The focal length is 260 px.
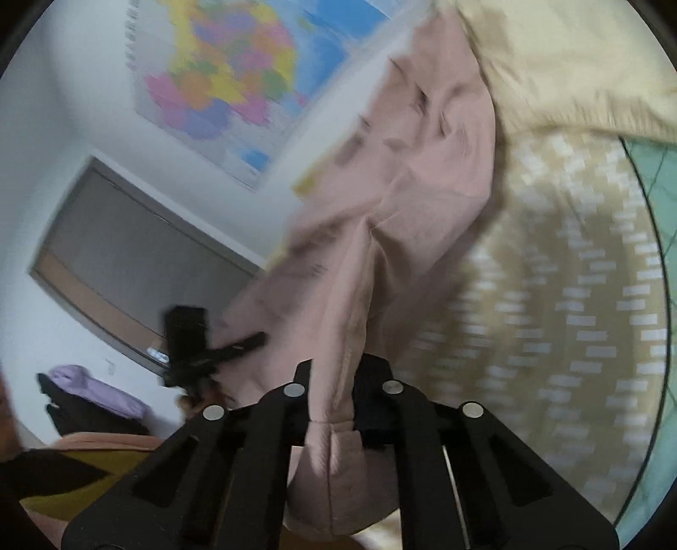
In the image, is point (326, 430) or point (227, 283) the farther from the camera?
point (227, 283)

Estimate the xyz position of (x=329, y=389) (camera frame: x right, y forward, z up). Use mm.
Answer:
(-4, 79, -39)

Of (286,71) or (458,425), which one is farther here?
(286,71)

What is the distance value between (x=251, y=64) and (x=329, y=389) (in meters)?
0.590

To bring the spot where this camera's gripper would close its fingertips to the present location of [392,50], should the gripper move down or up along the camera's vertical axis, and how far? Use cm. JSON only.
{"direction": "up", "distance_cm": 38.5}

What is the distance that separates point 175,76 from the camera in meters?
0.443

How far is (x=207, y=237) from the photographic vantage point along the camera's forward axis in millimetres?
1473

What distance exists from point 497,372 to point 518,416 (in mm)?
40

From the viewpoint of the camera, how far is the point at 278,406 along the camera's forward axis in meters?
0.074

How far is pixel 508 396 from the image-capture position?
13.9 centimetres

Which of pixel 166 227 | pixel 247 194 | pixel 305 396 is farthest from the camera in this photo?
pixel 166 227

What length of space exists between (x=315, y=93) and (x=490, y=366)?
528 millimetres

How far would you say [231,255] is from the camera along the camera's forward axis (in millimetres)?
1550

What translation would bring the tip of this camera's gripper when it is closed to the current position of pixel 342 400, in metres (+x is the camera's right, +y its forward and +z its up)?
(0.000, -0.052, -0.005)

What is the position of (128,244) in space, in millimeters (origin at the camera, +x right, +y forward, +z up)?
(-1269, 1177, 161)

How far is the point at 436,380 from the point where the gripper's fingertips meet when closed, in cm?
11.4

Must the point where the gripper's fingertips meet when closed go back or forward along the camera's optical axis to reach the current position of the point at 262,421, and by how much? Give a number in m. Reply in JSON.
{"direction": "back", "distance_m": 0.063}

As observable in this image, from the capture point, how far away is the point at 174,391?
124.0 centimetres

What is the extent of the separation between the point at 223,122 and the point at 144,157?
736mm

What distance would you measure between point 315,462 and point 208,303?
1.604 metres

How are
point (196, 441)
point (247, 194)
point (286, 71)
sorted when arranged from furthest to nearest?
point (247, 194) → point (286, 71) → point (196, 441)

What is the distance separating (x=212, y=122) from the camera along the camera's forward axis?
0.595 m

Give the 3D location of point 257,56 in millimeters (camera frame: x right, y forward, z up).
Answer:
(-167, 369, 430)

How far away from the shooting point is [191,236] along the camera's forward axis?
141.5cm

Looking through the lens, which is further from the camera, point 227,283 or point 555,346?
point 227,283

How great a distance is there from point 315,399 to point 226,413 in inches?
1.19

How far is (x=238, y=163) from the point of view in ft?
2.480
